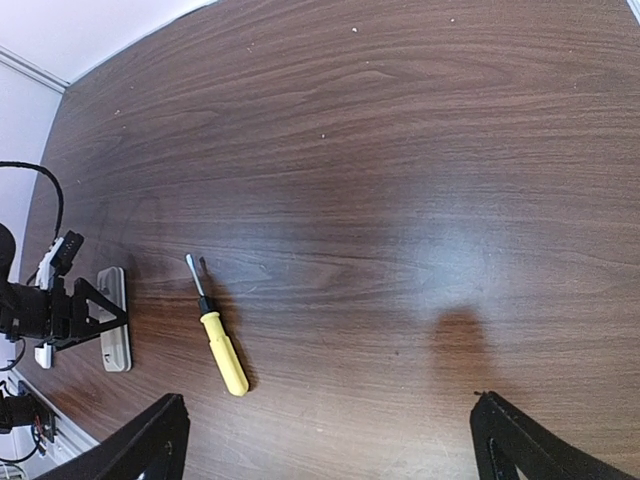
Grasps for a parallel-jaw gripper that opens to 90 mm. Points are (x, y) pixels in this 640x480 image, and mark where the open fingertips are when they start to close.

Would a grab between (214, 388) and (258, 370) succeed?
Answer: No

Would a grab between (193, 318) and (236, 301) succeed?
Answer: Yes

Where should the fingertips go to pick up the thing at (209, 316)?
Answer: [[197, 314], [247, 344]]

